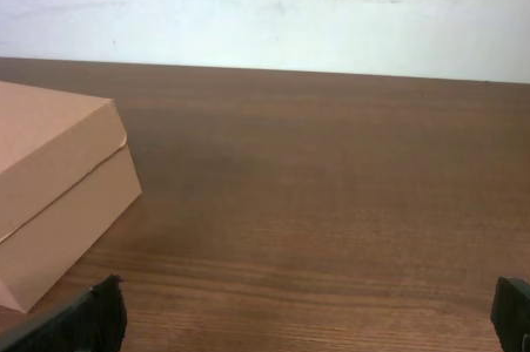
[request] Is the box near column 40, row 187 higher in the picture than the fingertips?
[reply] yes
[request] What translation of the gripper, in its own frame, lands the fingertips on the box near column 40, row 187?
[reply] left: 182 mm, down: 52 mm, forward: 148 mm
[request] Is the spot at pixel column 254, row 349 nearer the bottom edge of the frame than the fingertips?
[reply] yes
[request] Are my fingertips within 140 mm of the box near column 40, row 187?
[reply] no
